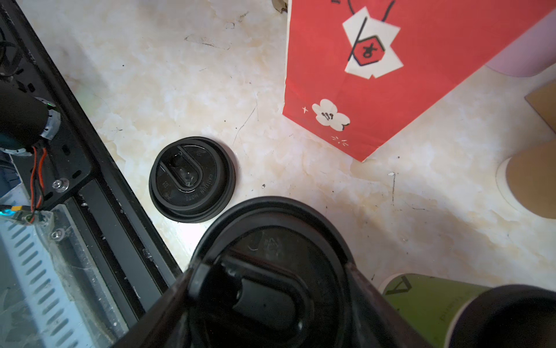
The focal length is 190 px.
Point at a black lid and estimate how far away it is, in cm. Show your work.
Location: (192, 180)
Edges: (149, 179), (235, 179)
Size in pixels = 235 - 149 = 86 px
Actual size ≈ 8.4 cm
Distance from the camera = focal length * actual size / size in pixels = 190 * 8.4 / 86 = 18.6 cm
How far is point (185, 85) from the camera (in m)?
0.261
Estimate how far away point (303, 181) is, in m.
0.221
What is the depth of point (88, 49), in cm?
28.5
